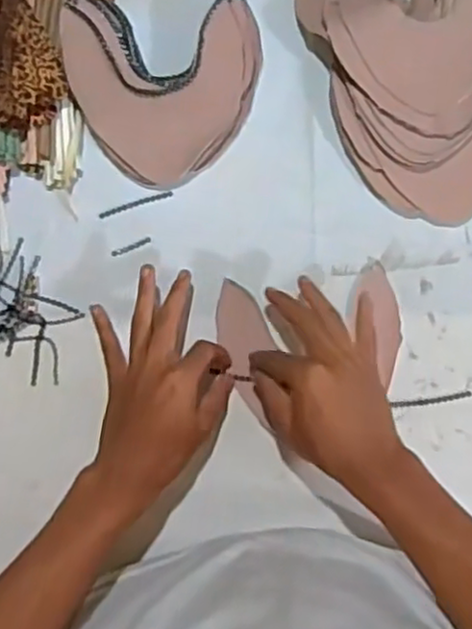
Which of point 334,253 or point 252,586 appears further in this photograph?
point 334,253

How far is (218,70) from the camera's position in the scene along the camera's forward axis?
24.10 inches

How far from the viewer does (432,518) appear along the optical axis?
1.614 ft

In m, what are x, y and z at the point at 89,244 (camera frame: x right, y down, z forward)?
(-0.136, -0.067, 0.646)

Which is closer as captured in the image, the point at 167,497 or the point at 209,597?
the point at 209,597

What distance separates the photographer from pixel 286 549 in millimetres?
519

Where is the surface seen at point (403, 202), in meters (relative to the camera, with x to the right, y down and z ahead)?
(0.157, -0.105, 0.626)

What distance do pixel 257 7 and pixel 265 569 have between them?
0.497 meters

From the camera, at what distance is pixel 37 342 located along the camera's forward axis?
0.641 m

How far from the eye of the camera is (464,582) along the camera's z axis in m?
0.473

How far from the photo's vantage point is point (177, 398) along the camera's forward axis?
0.550 metres

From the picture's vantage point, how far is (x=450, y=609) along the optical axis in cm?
47.4

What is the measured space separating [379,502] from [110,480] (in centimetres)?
19.6

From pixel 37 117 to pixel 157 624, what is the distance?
41.7 centimetres

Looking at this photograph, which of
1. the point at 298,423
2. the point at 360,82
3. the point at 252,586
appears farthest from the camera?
the point at 360,82

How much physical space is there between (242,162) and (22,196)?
20.9 cm

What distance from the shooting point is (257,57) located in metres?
0.632

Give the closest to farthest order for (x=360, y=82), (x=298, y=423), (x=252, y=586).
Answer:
(x=252, y=586), (x=298, y=423), (x=360, y=82)

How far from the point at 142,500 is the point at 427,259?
322mm

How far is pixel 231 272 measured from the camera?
639 millimetres

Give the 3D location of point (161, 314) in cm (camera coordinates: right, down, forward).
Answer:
(-6.2, -0.3, 58.9)

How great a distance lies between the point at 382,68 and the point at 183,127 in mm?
192
